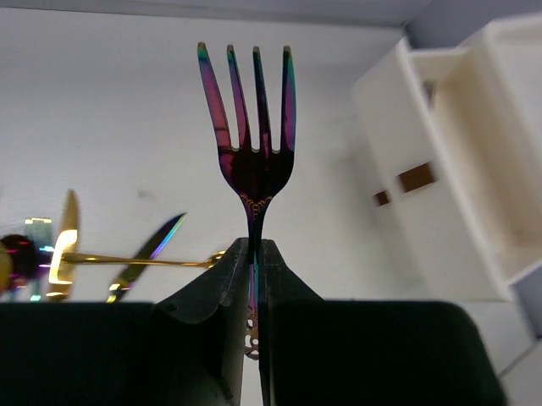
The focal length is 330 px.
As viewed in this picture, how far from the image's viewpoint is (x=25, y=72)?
1.270ft

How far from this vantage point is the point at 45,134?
1.240ft

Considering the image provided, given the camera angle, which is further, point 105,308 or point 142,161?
point 142,161

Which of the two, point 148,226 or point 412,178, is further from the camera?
point 148,226

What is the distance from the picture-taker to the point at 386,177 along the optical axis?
360 mm

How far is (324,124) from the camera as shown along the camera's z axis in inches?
23.92

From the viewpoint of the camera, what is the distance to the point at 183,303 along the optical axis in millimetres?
77

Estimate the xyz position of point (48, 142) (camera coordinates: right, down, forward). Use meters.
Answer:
(-0.252, -0.076, 0.377)

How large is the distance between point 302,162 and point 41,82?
1.232ft

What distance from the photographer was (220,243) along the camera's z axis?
44.5 centimetres

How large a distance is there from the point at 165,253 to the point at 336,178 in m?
0.32

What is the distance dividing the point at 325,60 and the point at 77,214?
536mm

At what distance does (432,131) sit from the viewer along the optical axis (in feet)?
1.02

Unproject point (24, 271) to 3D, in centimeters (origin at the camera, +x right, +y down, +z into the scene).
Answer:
(-24.3, 6.3, 32.8)

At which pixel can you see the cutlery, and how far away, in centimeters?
(59,254), 35.1 centimeters

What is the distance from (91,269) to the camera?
1.187 feet

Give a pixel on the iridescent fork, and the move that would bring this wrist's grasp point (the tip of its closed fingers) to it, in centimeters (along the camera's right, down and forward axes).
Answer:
(254, 161), offset (0.1, -3.5, -2.6)

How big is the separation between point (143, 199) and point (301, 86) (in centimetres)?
36.1

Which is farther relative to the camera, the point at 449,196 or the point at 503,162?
the point at 503,162
